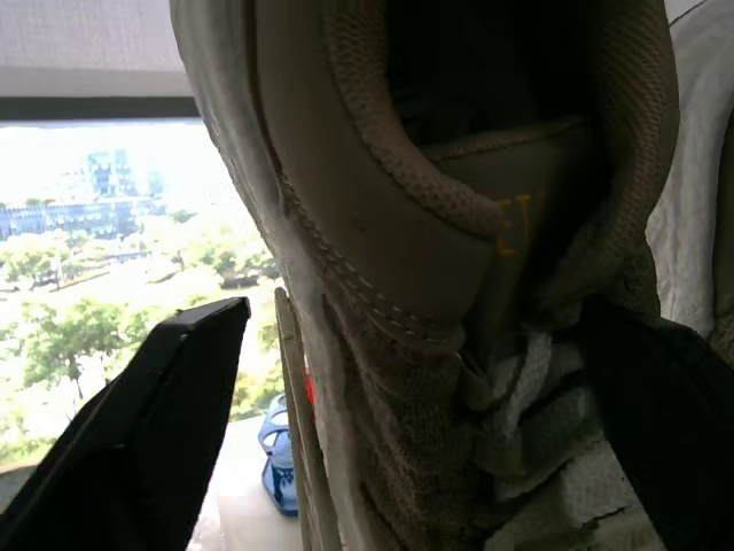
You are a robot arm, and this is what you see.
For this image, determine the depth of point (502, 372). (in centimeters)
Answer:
Roughly 8.7 cm.
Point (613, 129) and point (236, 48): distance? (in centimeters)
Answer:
Roughly 6.1 cm.
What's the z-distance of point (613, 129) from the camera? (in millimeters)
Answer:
Roughly 73 mm.
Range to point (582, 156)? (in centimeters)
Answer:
Roughly 7.6 cm.
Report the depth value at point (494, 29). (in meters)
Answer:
Roughly 0.080 m.
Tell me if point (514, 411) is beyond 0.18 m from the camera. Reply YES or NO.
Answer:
NO.
